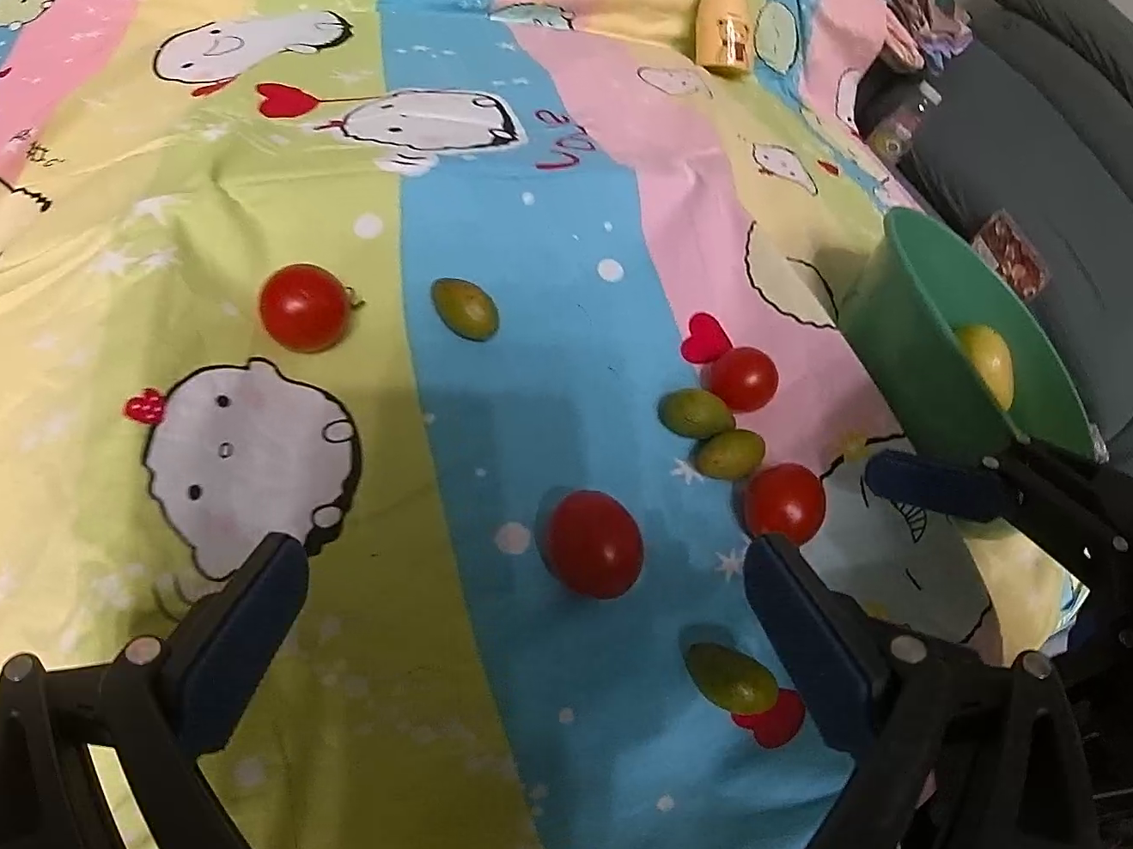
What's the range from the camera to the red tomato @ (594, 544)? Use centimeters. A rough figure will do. Somewhere near 14 cm.
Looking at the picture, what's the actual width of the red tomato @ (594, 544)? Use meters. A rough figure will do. Just about 0.03 m.
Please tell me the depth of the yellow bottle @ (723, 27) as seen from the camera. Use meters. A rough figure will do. 0.46 m, roughly.
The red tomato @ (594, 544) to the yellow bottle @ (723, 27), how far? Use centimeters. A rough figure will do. approx 58 cm
